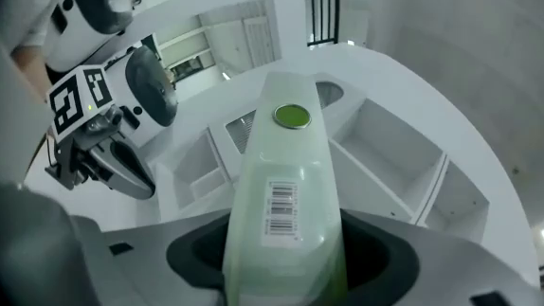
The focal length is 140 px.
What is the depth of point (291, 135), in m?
0.112
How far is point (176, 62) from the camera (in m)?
3.978
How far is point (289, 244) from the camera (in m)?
0.066
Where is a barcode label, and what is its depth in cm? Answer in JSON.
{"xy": [281, 216], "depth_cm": 7.6}
